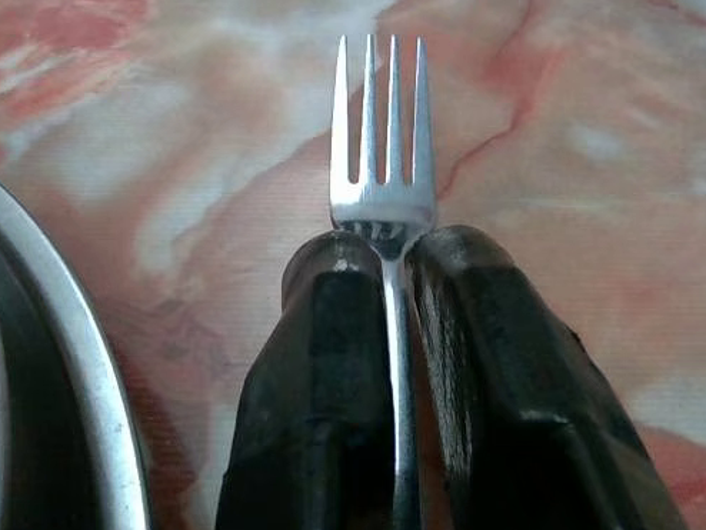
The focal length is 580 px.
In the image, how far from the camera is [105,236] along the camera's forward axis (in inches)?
4.78

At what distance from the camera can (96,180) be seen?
0.130 metres

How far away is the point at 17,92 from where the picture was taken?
14.6 cm

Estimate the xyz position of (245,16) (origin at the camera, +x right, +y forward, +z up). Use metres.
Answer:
(-0.033, 0.171, 0.075)

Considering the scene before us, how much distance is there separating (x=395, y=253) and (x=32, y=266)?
0.070m

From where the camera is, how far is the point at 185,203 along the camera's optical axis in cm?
12.8

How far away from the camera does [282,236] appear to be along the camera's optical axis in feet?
0.405

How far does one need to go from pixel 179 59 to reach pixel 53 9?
0.157 feet

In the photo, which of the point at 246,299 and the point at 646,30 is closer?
the point at 246,299

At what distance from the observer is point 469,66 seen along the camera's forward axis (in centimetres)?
16.4

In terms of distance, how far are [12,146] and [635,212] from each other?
0.487ft

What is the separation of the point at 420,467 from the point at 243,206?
0.218 ft

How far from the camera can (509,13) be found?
0.177m

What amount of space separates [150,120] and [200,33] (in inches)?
1.53

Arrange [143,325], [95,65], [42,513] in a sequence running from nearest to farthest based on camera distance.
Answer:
[42,513]
[143,325]
[95,65]

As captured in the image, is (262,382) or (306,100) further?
(306,100)

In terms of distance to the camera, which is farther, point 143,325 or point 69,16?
point 69,16

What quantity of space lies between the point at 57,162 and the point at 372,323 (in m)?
0.101

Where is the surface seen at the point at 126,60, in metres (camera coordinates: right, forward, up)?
(-0.063, 0.156, 0.057)

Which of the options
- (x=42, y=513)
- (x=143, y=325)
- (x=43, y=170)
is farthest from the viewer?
(x=43, y=170)

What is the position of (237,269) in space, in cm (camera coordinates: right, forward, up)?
(-2.4, 11.9, -0.1)

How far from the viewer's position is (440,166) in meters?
0.138

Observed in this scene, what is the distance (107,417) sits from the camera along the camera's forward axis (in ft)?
0.230
